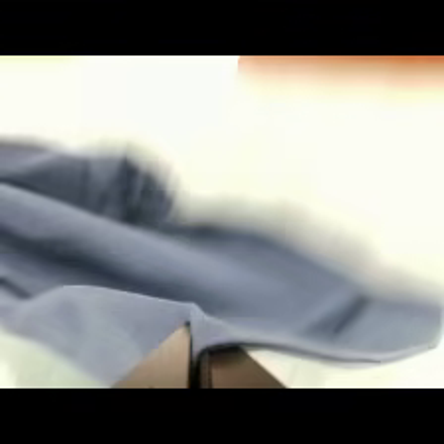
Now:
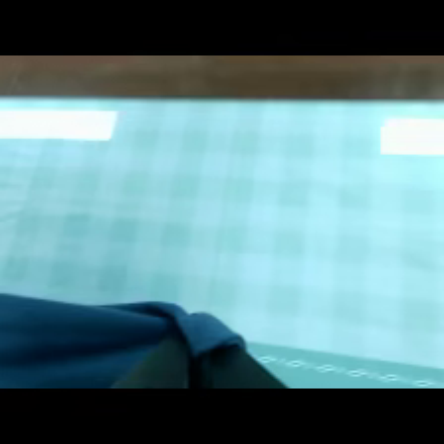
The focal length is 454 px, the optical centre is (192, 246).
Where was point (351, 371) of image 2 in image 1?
out of view
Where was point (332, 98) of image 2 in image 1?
out of view
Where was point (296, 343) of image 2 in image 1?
out of view
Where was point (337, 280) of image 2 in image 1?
out of view
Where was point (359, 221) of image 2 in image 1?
out of view
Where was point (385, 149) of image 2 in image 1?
out of view
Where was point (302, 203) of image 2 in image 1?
out of view
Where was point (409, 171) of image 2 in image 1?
out of view
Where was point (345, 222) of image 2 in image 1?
out of view
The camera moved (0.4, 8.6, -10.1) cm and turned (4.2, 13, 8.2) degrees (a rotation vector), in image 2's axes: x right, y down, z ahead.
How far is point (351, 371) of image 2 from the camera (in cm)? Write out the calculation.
Match in image 1: out of view, so can't triangulate
Depth ≈ 53.4 cm
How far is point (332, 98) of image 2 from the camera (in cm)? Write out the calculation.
Match in image 1: out of view, so can't triangulate
Depth ≈ 67.5 cm
